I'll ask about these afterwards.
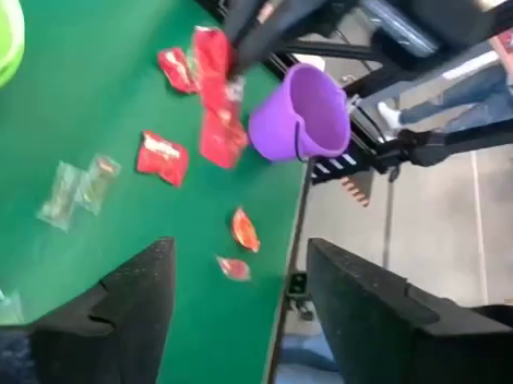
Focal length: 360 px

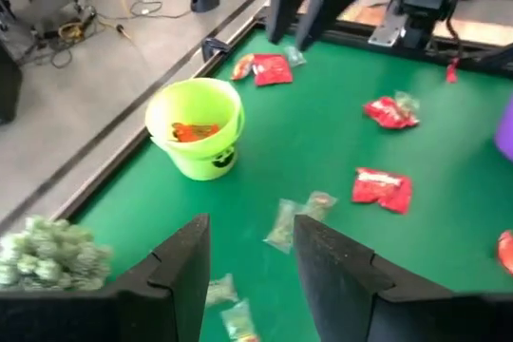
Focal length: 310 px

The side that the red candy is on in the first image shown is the left.
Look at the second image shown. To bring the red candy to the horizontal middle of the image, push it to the left.
